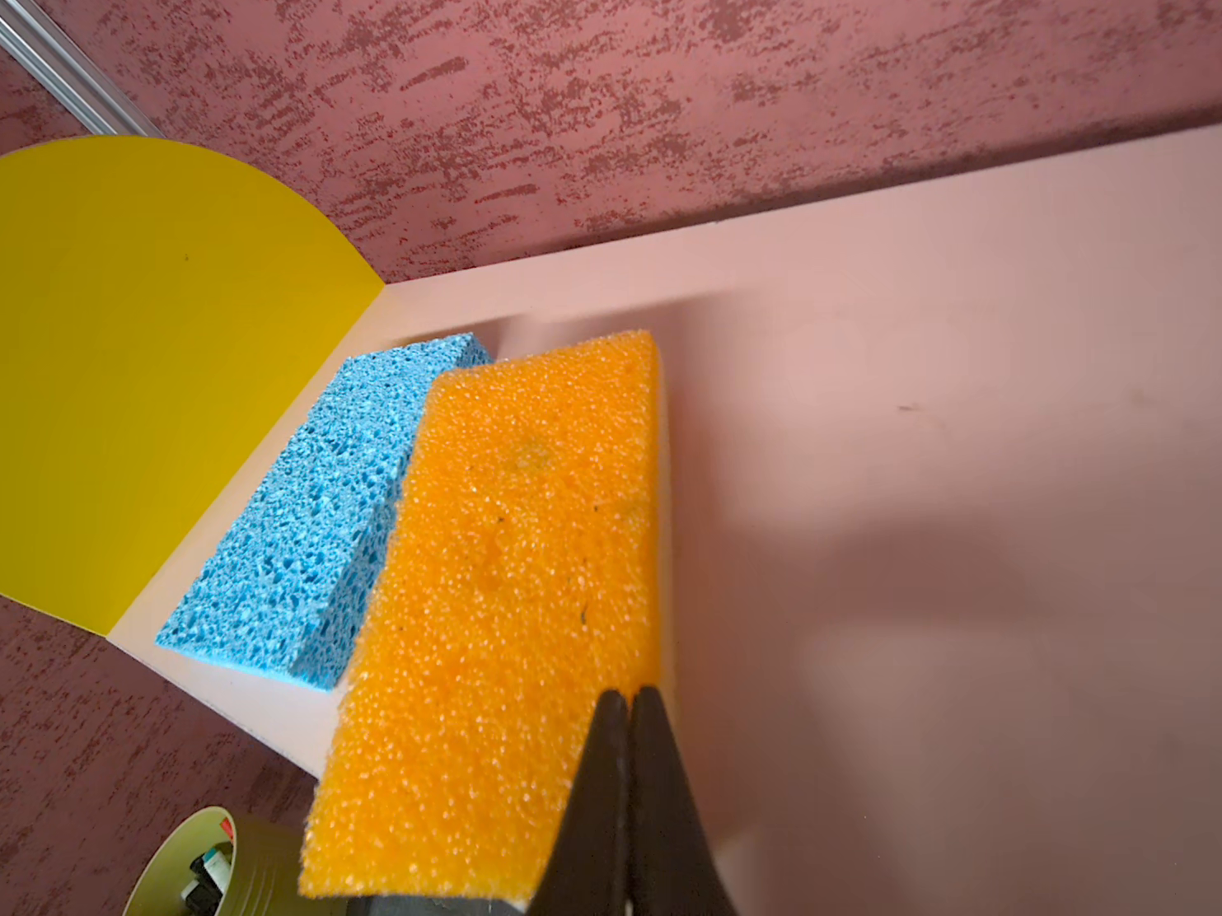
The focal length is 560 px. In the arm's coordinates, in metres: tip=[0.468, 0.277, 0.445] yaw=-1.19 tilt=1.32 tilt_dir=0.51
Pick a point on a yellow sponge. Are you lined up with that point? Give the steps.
Yellow sponge: pixel (517, 619)
Going straight down, the gripper lands at: (663, 764)
Gap right in the picture ≈ -0.019 m
Gap up in the picture ≈ 0.020 m
Picture right, in the arm's axes = (cos(yaw), sin(yaw)) = (cos(-1.19), sin(-1.19)) = (0.372, -0.928)
Picture up, in the arm's axes = (-sin(yaw), cos(yaw)) = (0.928, 0.372)
Move = gap right × picture right + gap up × picture up = -0.019 × (0.372, -0.928) + 0.020 × (0.928, 0.372) = (0.011, 0.025) m
Target = tip + move = (0.468, 0.277) + (0.011, 0.025) = (0.479, 0.302) m
Distance to move = √(0.011² + 0.025²) = 0.027 m
Lined up (within 0.02 m)? 0.027 ≥ 0.02, so no
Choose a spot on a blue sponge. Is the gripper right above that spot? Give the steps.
Blue sponge: pixel (269, 615)
Going straight down, the gripper lands at: (663, 764)
Gap right in the picture ≈ -0.113 m
Gap up in the picture ≈ 0.047 m
Picture right, in the arm's axes = (cos(yaw), sin(yaw)) = (cos(-1.19), sin(-1.19)) = (0.372, -0.928)
Picture up, in the arm's axes = (-sin(yaw), cos(yaw)) = (0.928, 0.372)
Move = gap right × picture right + gap up × picture up = -0.113 × (0.372, -0.928) + 0.047 × (0.928, 0.372) = (0.002, 0.122) m
Target = tip + move = (0.468, 0.277) + (0.002, 0.122) = (0.470, 0.399) m
Distance to move = √(0.002² + 0.122²) = 0.122 m
Lined up (within 0.02 m)? 0.122 ≥ 0.02, so no
